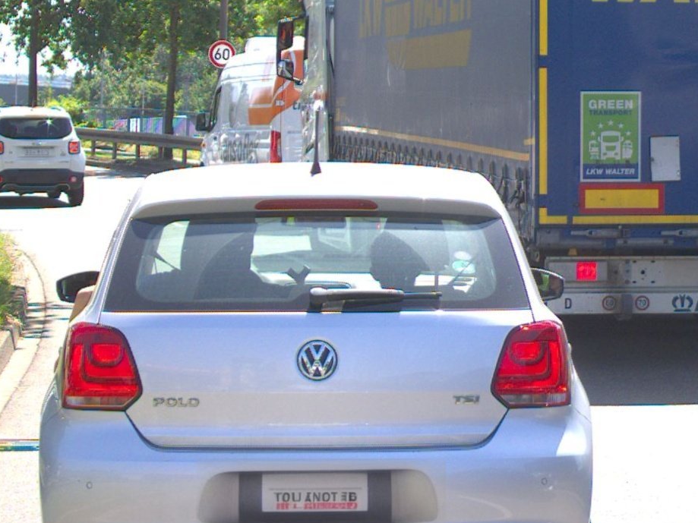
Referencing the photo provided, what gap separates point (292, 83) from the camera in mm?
39353

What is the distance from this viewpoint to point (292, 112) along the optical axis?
1532 inches

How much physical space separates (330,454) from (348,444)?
0.06m

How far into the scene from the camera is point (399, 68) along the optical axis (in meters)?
26.0

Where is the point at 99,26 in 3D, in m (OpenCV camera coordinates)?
(-6.83, -6.38, 71.11)

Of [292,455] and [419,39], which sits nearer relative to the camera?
[292,455]

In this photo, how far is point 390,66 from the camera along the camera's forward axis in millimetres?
26863

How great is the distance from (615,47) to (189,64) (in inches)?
1880

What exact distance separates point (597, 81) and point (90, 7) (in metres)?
56.8

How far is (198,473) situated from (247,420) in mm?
206

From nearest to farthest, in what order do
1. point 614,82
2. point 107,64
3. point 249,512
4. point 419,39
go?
point 249,512
point 614,82
point 419,39
point 107,64

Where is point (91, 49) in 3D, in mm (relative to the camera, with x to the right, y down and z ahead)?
(-7571, -6200, 76588)

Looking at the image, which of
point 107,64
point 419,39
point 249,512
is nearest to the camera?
point 249,512

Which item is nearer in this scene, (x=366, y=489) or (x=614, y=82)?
(x=366, y=489)

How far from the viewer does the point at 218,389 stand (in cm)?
734

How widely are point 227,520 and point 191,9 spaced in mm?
54878

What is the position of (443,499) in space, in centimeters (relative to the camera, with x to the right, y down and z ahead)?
(26, 65, 716)

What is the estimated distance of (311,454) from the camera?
733cm

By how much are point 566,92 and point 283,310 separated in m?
8.38

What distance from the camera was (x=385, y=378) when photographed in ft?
24.1

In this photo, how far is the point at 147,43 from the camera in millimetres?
75537

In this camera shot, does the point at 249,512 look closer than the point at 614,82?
Yes

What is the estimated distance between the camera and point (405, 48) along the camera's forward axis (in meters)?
25.6
